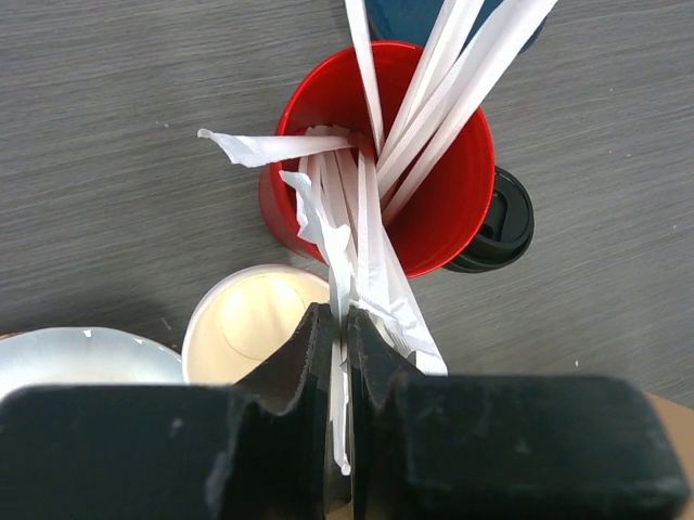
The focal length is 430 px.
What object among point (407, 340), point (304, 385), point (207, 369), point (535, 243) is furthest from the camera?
point (535, 243)

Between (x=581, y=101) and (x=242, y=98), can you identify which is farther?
(x=581, y=101)

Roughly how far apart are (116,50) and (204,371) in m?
0.239

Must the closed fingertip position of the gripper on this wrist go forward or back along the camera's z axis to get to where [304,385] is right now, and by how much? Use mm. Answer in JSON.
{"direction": "back", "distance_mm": 70}

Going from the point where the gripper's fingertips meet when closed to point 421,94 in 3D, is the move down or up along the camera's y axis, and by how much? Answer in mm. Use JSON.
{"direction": "up", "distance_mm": 97}

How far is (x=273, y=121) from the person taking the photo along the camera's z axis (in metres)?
0.324

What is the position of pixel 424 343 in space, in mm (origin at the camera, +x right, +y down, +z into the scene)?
(26, 28, 145)

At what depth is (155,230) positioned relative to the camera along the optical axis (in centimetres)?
30.8

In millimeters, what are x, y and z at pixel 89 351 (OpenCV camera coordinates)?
(-162, 56, 265)

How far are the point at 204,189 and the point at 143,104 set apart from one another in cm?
7.2

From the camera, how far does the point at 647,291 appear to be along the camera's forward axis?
1.382 feet

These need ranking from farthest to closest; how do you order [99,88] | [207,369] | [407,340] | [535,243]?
[535,243] → [99,88] → [207,369] → [407,340]

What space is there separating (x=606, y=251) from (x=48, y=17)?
0.493 metres

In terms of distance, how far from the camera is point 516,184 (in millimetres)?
335

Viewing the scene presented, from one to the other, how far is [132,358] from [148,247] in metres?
0.081

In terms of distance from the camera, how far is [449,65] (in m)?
0.184

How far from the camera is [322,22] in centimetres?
33.0

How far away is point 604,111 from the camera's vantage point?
0.398 m

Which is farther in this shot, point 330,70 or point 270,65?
point 270,65

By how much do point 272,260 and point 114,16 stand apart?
0.203 meters

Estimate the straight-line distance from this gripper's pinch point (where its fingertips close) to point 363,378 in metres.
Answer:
0.066

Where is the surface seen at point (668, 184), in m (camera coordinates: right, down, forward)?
(0.320, -0.078, 0.421)

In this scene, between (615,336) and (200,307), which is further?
(615,336)

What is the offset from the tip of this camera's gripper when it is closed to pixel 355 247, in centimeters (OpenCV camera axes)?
(0.6, -2.4, 1.8)

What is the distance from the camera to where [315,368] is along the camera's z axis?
0.296 ft

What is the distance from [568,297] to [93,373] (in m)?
0.394

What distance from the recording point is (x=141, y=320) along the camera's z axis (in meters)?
0.309
